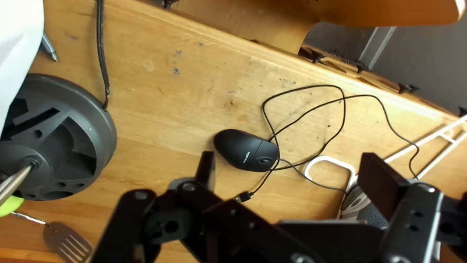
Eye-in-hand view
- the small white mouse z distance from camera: not found
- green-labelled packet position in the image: not in frame
